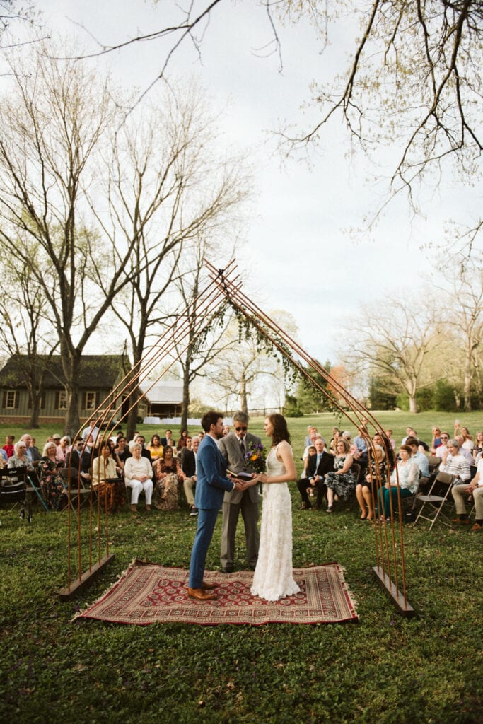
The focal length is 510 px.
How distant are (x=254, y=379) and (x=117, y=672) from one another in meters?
21.2

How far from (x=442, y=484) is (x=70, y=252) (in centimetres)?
1370

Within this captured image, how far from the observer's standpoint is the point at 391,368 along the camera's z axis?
127 ft

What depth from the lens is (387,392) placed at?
138 ft

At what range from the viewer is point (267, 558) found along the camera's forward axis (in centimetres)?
598

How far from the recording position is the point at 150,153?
17.4 metres

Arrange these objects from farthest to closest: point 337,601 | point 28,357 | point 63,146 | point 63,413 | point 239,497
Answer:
1. point 63,413
2. point 28,357
3. point 63,146
4. point 239,497
5. point 337,601

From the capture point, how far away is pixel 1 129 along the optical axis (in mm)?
15539

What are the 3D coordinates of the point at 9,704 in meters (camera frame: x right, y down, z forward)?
(-1.67, 2.47, 3.64)

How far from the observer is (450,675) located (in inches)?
159

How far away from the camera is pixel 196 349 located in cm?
1816

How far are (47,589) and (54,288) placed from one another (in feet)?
47.6

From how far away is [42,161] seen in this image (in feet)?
52.7

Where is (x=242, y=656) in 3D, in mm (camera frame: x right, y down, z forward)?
(6, 2569, 4414)

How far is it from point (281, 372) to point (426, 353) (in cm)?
1810

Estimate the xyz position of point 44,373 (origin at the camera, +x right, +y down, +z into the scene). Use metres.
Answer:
(-14.20, 0.84, 36.56)

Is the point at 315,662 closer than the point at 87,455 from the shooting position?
Yes

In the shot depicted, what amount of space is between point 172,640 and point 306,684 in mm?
1348

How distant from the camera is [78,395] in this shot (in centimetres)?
1758

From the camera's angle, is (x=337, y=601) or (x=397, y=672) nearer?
(x=397, y=672)

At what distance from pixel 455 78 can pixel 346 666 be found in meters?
6.20

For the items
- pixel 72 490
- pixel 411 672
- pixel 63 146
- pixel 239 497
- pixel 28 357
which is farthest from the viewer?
pixel 28 357

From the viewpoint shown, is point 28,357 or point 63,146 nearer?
point 63,146
